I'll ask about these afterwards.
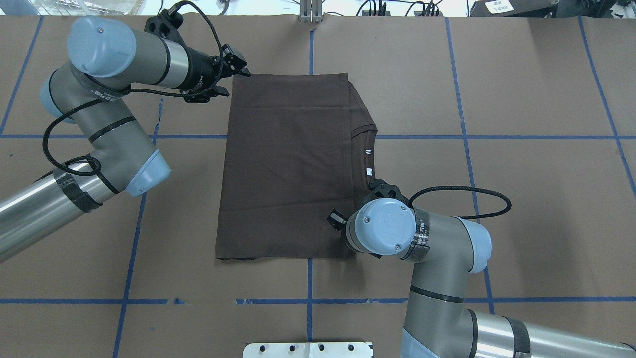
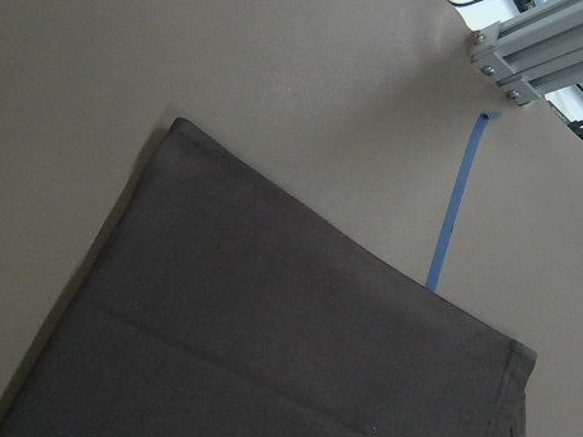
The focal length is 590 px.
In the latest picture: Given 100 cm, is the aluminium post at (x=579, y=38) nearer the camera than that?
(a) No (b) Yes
(b) Yes
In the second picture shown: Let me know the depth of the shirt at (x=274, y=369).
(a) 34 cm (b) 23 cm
(a) 34 cm
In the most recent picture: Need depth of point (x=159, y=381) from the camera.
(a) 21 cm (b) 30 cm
(b) 30 cm
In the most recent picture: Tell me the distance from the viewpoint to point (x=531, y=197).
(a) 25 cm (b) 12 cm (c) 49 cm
(c) 49 cm
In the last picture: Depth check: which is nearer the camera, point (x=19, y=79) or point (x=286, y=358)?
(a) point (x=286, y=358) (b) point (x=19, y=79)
(b) point (x=19, y=79)
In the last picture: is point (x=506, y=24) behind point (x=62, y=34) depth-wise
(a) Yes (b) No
(a) Yes
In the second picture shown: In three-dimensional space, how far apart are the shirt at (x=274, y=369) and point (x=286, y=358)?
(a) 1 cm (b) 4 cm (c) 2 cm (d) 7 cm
(a) 1 cm
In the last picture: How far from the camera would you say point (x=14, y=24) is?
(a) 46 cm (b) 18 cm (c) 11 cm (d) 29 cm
(d) 29 cm
